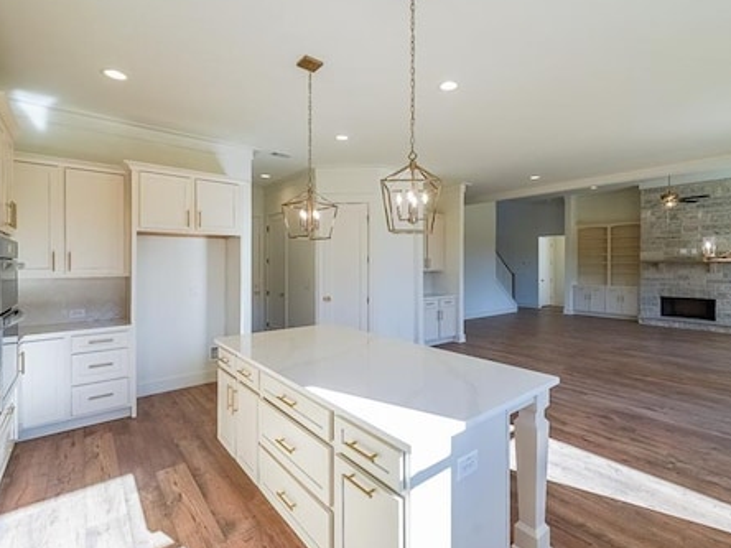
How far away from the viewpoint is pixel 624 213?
354 inches

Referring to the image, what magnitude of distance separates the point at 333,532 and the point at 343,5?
2673mm

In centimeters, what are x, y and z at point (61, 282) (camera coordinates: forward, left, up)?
(394, 285, -8)

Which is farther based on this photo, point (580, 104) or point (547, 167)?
point (547, 167)

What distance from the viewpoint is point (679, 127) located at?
4271mm

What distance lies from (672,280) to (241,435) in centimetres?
885

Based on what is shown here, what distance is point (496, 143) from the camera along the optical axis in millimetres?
4925

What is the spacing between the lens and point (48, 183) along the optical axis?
3.61m

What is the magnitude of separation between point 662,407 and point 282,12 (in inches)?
182

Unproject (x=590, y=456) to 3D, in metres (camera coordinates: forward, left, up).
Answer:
(2.84, -1.67, -1.35)

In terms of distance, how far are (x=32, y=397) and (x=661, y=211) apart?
1011 cm

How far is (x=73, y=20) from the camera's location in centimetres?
245

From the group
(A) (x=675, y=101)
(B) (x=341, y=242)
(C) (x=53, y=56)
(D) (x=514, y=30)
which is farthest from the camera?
(B) (x=341, y=242)

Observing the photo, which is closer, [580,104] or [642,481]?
[642,481]

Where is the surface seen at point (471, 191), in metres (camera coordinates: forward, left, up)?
(8.46, -2.33, 1.78)

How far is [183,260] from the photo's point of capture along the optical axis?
4.66 m

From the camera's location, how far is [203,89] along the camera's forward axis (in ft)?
11.0

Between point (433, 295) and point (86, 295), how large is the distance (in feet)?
16.7

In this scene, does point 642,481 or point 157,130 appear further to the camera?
point 157,130

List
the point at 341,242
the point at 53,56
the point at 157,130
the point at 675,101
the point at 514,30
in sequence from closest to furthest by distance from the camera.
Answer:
1. the point at 514,30
2. the point at 53,56
3. the point at 675,101
4. the point at 157,130
5. the point at 341,242

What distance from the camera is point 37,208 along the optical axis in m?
3.57

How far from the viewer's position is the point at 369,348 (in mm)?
2580

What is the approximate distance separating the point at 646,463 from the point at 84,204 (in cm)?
508
